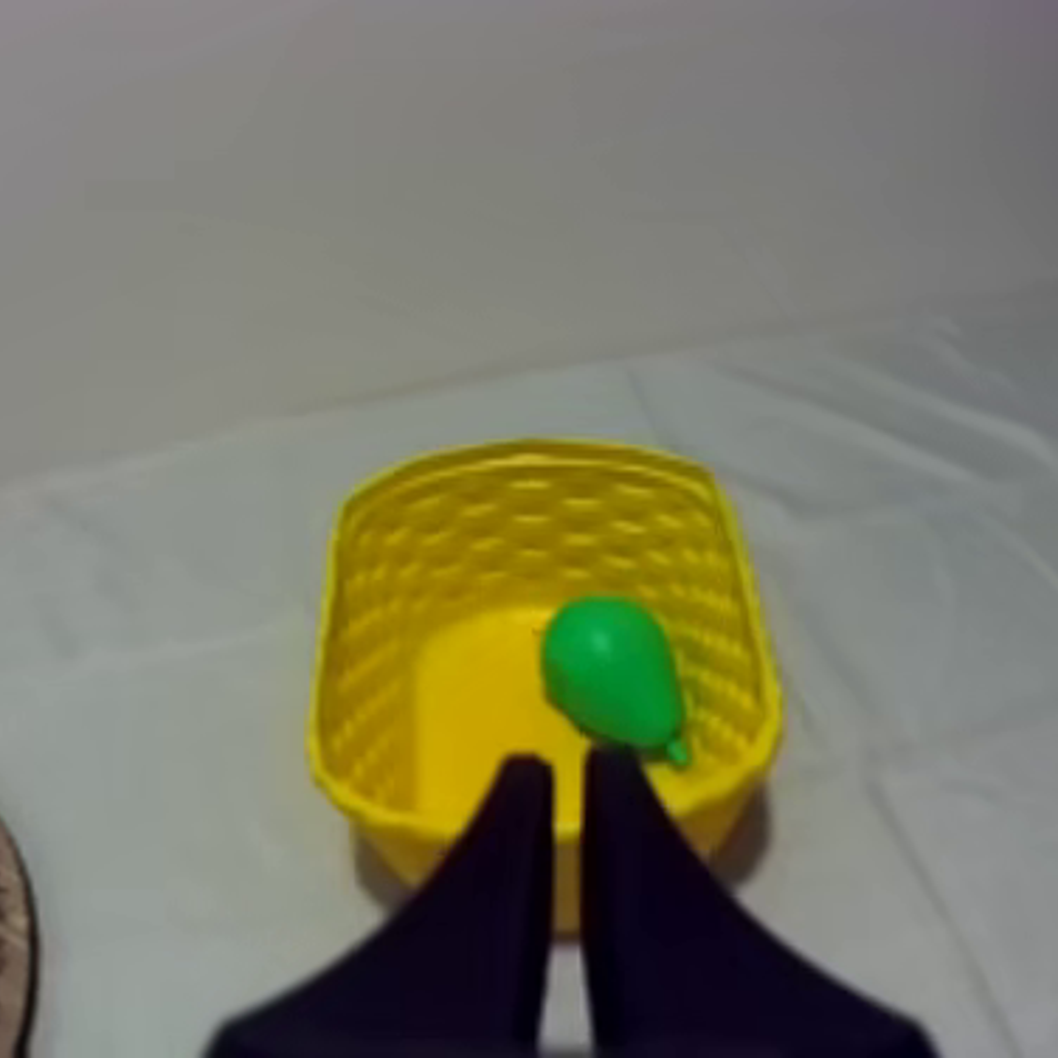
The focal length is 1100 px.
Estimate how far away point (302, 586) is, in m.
0.59
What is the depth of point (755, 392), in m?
0.72
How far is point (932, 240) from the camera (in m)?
0.77
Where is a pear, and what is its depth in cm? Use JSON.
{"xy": [612, 671], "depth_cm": 50.1}
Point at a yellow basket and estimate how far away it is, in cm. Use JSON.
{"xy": [372, 648], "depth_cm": 49.5}
